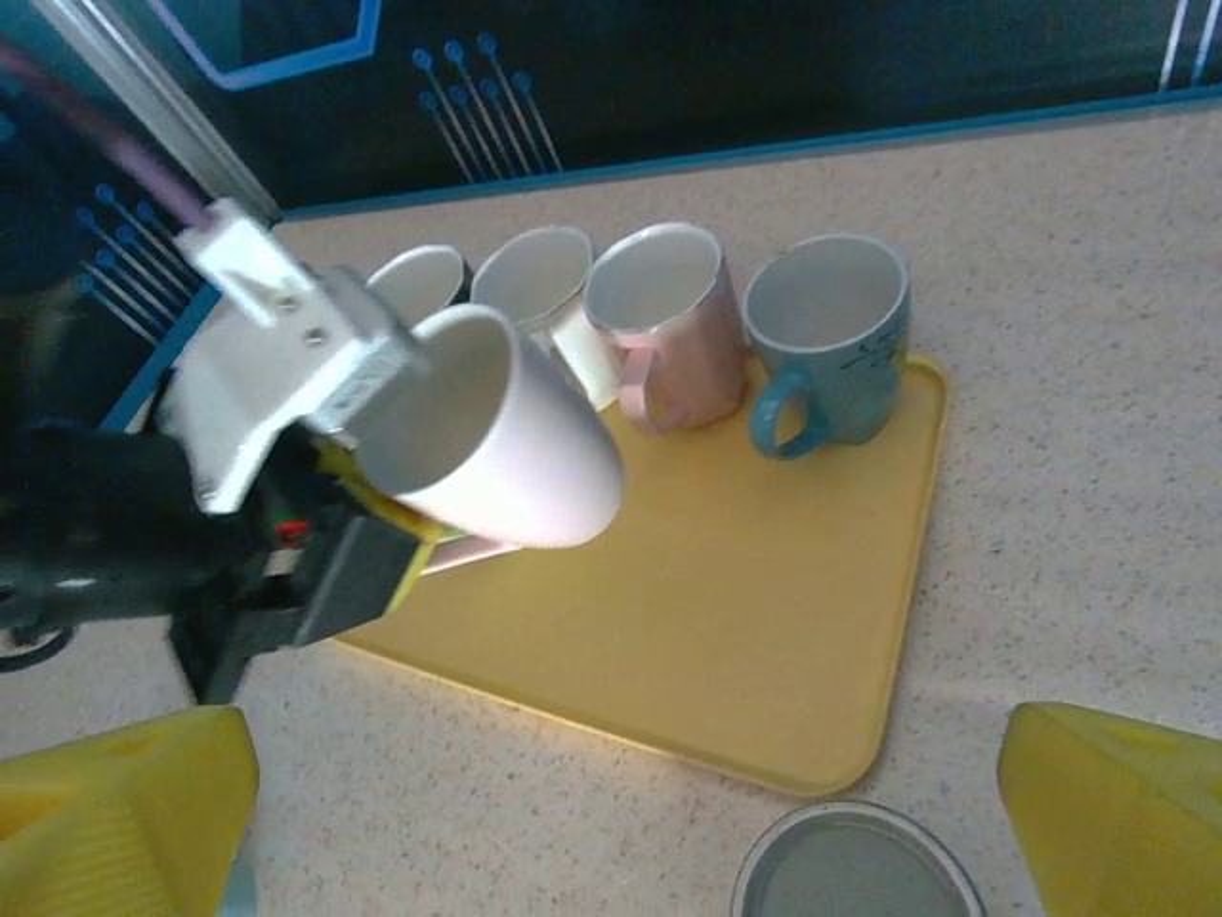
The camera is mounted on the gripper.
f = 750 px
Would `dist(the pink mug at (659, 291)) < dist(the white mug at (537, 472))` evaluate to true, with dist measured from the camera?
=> no
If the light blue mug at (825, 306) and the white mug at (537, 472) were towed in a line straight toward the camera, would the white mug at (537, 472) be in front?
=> yes
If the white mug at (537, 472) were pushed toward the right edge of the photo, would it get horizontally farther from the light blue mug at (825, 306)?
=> no
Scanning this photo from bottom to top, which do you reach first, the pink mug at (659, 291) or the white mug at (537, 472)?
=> the white mug
